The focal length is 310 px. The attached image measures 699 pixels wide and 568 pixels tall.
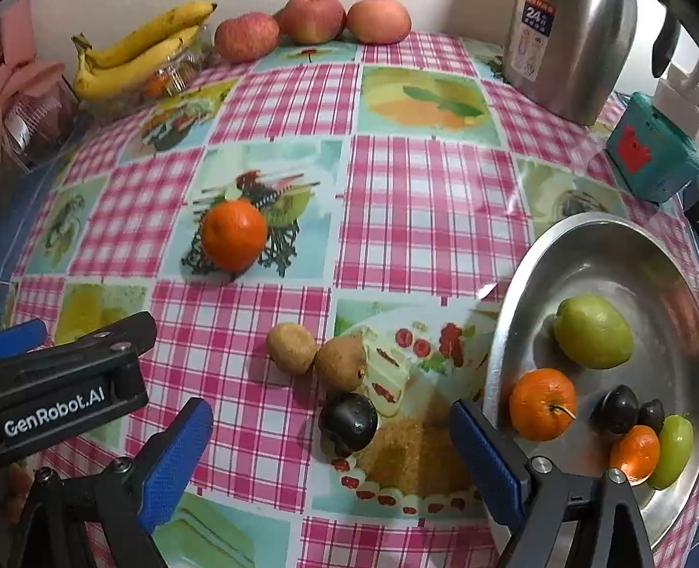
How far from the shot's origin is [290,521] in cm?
12.0

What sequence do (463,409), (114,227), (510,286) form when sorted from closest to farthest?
(463,409) → (510,286) → (114,227)

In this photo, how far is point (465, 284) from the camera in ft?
0.53

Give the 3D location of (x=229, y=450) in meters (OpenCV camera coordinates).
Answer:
(-0.064, 0.088, 0.136)

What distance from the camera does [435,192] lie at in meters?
0.19

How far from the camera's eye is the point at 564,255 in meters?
0.14

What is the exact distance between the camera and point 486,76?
0.25m

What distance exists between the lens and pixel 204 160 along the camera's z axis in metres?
0.22

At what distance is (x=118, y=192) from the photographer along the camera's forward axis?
219mm

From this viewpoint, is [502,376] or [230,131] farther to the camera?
[230,131]

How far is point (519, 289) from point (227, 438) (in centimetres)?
16.5

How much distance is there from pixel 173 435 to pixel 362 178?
17.8 centimetres

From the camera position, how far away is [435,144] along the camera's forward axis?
0.20 m

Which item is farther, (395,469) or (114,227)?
(114,227)

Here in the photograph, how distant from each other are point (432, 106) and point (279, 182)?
14.5cm

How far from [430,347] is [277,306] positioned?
0.09 meters

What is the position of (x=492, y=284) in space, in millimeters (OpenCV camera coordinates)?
(82, -1, 162)

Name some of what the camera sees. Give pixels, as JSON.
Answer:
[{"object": "steel bowl", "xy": [599, 243]}]
